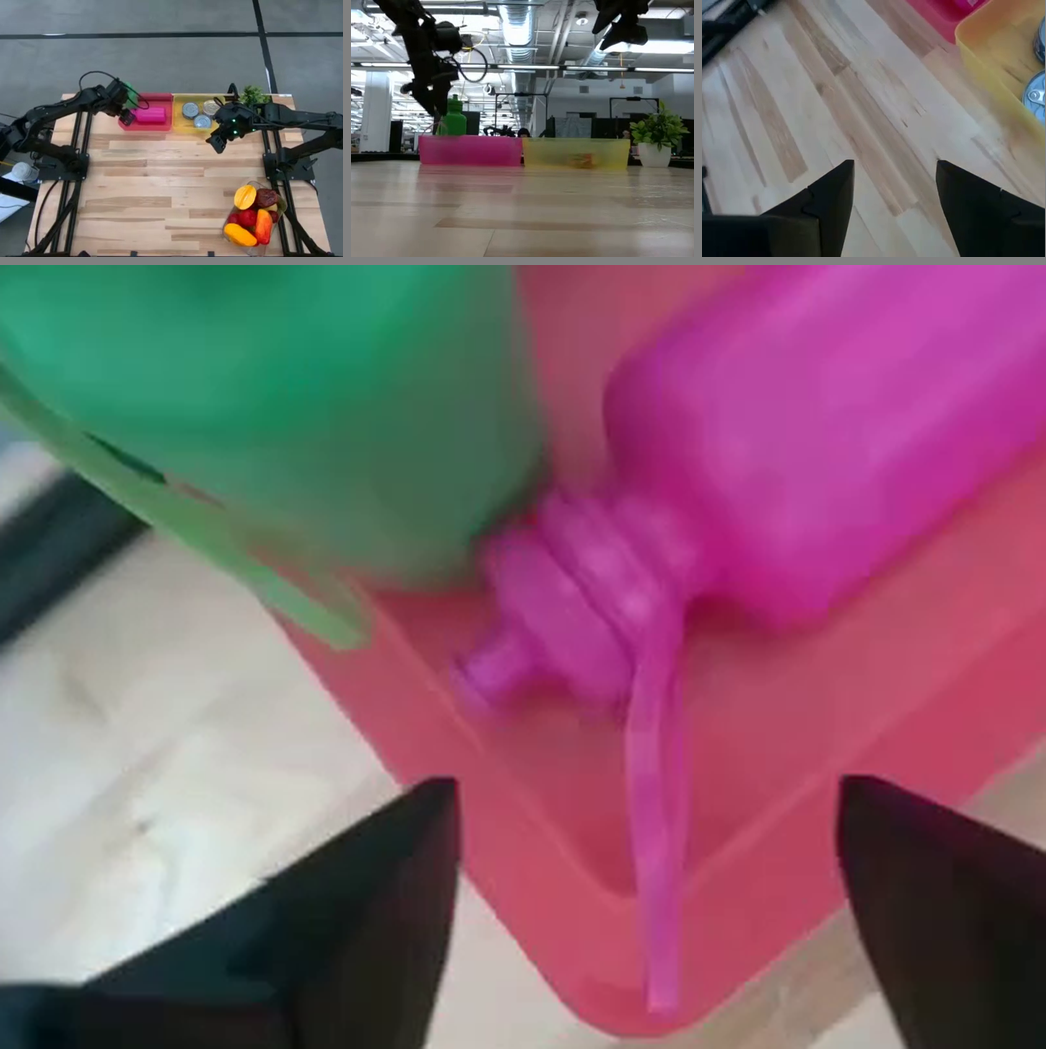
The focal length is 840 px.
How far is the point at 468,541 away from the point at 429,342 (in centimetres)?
8.1

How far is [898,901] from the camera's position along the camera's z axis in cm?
8.7

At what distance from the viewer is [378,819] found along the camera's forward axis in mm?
92

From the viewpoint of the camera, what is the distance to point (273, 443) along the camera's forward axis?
114 mm

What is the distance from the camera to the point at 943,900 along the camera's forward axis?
0.079 m

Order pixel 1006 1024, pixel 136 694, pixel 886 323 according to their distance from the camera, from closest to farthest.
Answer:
pixel 1006 1024, pixel 886 323, pixel 136 694

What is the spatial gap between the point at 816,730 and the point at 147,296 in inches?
7.37

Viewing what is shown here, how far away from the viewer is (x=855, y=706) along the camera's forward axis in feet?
0.738

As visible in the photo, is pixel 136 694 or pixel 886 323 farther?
pixel 136 694

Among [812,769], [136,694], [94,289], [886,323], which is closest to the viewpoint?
[94,289]

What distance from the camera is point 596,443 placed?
0.240 metres

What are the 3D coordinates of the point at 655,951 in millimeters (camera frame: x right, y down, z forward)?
(26, 58, 164)

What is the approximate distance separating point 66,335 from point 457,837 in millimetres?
75

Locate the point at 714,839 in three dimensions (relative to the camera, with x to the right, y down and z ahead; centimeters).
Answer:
(5.3, 5.0, 22.7)

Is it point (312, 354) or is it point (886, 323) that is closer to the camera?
point (312, 354)

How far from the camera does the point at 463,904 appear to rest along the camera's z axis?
23.5 cm

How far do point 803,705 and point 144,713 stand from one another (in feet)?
0.616

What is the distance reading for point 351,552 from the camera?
0.568ft

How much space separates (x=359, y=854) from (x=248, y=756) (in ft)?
0.575

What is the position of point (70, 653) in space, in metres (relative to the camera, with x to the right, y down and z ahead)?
(-0.131, -0.001, 0.254)

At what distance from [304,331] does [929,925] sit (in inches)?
3.82

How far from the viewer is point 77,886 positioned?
0.248 metres

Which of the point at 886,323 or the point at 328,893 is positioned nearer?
the point at 328,893
